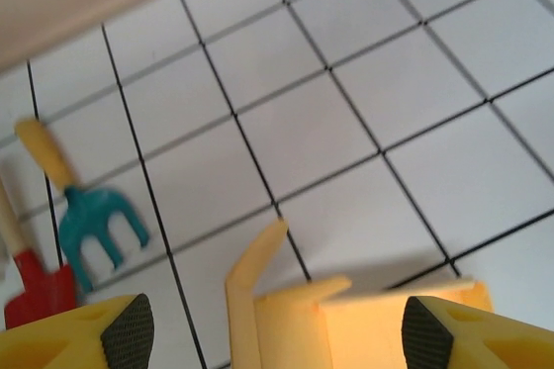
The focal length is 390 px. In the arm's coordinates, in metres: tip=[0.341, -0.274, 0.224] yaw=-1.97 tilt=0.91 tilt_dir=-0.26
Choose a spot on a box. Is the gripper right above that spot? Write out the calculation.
Box: at (352, 347)
Spot straight below the gripper: (325, 340)
Error right in the image ≈ 0.018 m
Error up in the image ≈ -0.004 m
Image right, in the arm's axes = (cos(yaw), sin(yaw)) = (cos(-1.97), sin(-1.97)) = (-0.389, -0.921)
Image up, in the arm's axes = (-sin(yaw), cos(yaw)) = (0.921, -0.389)
Move = error right · image right + error up · image up = 0.018 · (-0.389, -0.921) + (-0.004) · (0.921, -0.389) = (-0.011, -0.015) m
Goal = tip + move = (0.341, -0.274) + (-0.011, -0.015) = (0.330, -0.289) m
Length of the move = √((-0.011)² + (-0.015)²) = 0.019 m
Lined up (within 0.02 m)? 0.019 < 0.02, so yes
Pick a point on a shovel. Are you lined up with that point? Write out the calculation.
Shovel: at (32, 278)
Spot straight below the gripper: (325, 340)
Error right in the image ≈ -0.252 m
Error up in the image ≈ 0.050 m
Image right, in the arm's axes = (cos(yaw), sin(yaw)) = (cos(-1.97), sin(-1.97)) = (-0.389, -0.921)
Image up, in the arm's axes = (-sin(yaw), cos(yaw)) = (0.921, -0.389)
Move = error right · image right + error up · image up = -0.252 · (-0.389, -0.921) + 0.050 · (0.921, -0.389) = (0.144, 0.213) m
Goal = tip + move = (0.341, -0.274) + (0.144, 0.213) = (0.485, -0.061) m
Length of the move = √(0.144² + 0.213²) = 0.257 m
Lined up (within 0.02 m)? 0.257 ≥ 0.02, so no
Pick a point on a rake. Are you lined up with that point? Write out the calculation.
Rake: at (101, 229)
Spot straight below the gripper: (325, 340)
Error right in the image ≈ -0.196 m
Error up in the image ≈ 0.093 m
Image right, in the arm's axes = (cos(yaw), sin(yaw)) = (cos(-1.97), sin(-1.97)) = (-0.389, -0.921)
Image up, in the arm's axes = (-sin(yaw), cos(yaw)) = (0.921, -0.389)
Move = error right · image right + error up · image up = -0.196 · (-0.389, -0.921) + 0.093 · (0.921, -0.389) = (0.162, 0.144) m
Goal = tip + move = (0.341, -0.274) + (0.162, 0.144) = (0.503, -0.130) m
Length of the move = √(0.162² + 0.144²) = 0.217 m
Lined up (within 0.02 m)? 0.217 ≥ 0.02, so no
